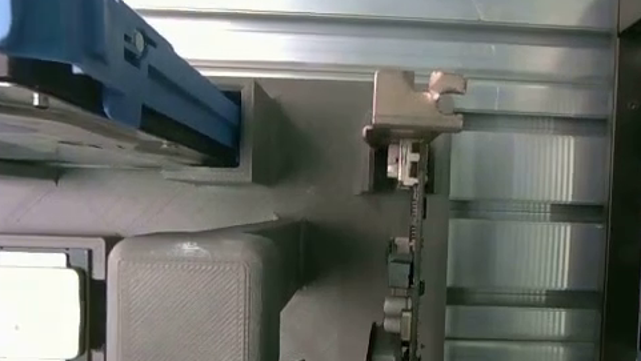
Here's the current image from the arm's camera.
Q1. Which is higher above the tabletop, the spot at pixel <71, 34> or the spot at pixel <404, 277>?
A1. The spot at pixel <71, 34>

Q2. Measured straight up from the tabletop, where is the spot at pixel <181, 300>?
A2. 142 mm

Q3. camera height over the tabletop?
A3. 233 mm

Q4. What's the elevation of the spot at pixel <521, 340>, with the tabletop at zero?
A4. 0 mm

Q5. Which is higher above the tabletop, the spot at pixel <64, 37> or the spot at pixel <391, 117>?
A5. The spot at pixel <64, 37>

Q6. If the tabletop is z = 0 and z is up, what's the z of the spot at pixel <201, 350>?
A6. 142 mm

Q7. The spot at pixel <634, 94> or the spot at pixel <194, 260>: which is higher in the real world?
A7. The spot at pixel <194, 260>

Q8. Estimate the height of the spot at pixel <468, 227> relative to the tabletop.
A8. 0 mm

